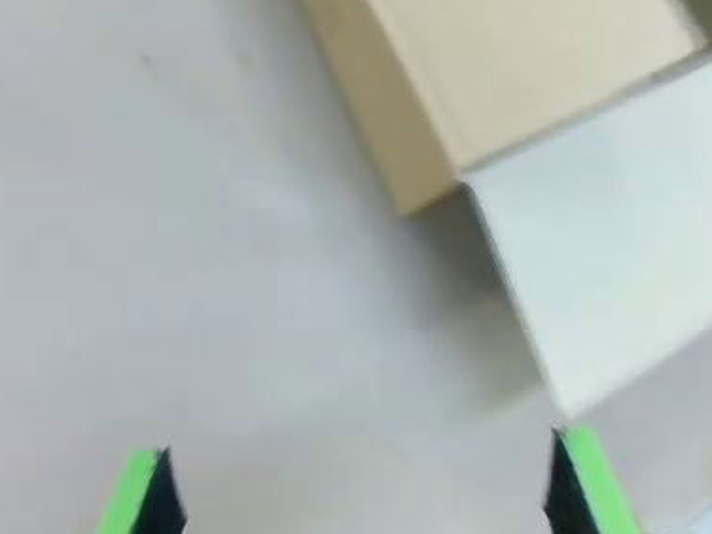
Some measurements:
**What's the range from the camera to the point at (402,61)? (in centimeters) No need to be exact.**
30cm

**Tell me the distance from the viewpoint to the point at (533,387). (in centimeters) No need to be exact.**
41cm

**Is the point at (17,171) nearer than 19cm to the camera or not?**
no

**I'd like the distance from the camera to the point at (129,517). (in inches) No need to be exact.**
4in

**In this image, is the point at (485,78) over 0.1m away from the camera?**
yes

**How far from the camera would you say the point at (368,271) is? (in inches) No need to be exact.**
15in

